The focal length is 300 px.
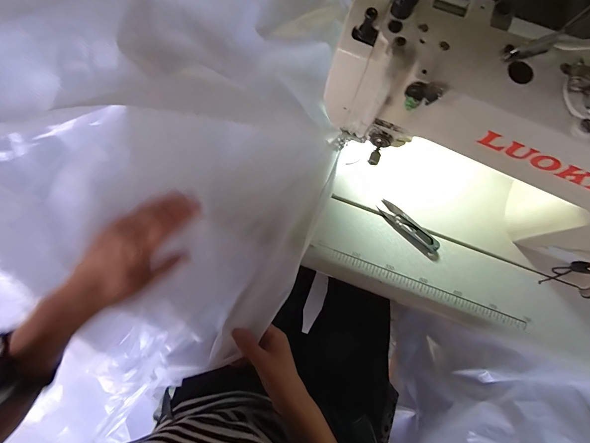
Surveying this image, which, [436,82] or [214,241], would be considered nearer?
[436,82]

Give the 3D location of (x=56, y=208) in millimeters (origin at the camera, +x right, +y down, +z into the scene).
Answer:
(-248, -13, 313)

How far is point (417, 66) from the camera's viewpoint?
0.803ft

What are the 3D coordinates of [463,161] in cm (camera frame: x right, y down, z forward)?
(25.8, -9.3, 46.1)

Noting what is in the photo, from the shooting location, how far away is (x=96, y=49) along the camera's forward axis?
0.292m

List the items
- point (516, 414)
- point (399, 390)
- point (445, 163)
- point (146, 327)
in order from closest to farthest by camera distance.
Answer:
point (146, 327), point (445, 163), point (516, 414), point (399, 390)

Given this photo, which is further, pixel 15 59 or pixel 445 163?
pixel 445 163

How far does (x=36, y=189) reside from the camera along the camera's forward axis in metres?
0.301

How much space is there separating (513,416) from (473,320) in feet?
1.070

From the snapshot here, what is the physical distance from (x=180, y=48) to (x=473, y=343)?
28.38 inches

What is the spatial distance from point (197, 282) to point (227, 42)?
302 mm

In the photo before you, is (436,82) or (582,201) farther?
(582,201)

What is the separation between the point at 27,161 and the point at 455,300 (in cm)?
54.9

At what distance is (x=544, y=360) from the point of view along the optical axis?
0.558 meters

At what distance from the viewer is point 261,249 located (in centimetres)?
42.7

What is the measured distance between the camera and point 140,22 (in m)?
0.299

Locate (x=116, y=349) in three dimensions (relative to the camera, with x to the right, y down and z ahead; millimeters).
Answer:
(-243, 174, 409)

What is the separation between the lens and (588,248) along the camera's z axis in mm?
377

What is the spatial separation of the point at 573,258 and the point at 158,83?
0.542 metres

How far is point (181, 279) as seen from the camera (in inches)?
16.04

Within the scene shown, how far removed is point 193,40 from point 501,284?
50.8cm

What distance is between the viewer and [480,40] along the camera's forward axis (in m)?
0.248

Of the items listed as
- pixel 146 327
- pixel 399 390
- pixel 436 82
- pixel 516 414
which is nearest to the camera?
pixel 436 82
